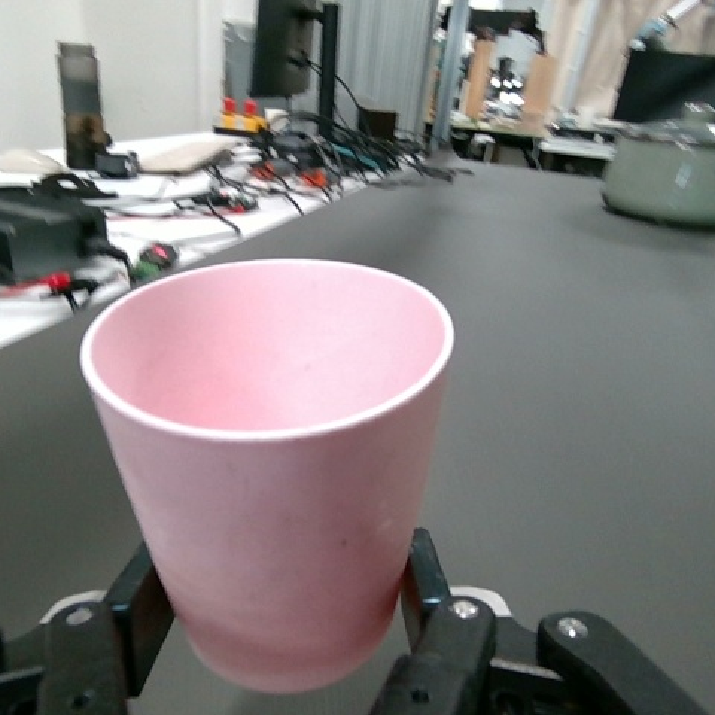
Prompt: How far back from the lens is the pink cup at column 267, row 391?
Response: 147 mm

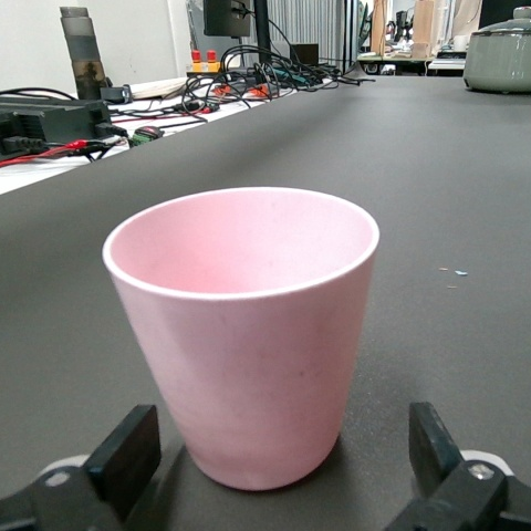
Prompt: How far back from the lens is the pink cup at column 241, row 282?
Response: 163 mm

